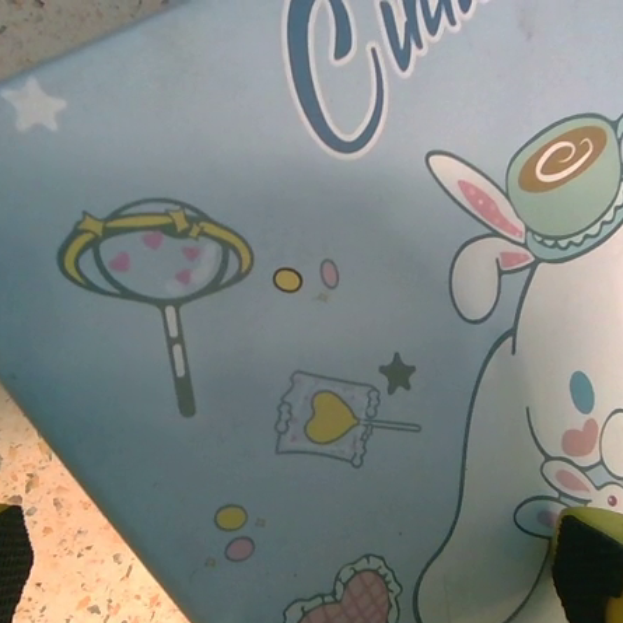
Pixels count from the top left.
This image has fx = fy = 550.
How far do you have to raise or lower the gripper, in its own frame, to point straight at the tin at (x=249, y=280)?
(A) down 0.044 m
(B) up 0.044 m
B
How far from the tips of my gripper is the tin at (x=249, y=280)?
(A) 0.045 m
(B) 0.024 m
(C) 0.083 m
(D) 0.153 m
A
